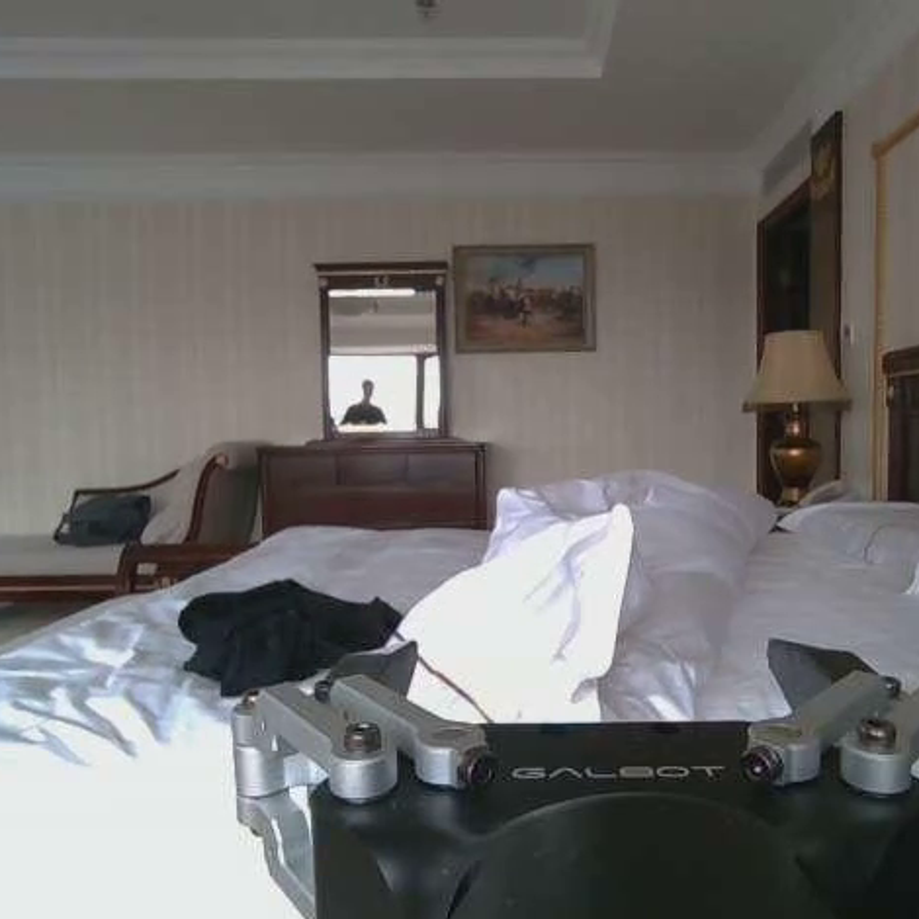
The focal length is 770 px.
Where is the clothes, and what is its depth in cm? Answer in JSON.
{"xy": [278, 630], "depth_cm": 102.3}
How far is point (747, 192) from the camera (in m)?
4.411
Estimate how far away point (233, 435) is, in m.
4.370
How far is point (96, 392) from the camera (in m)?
4.323
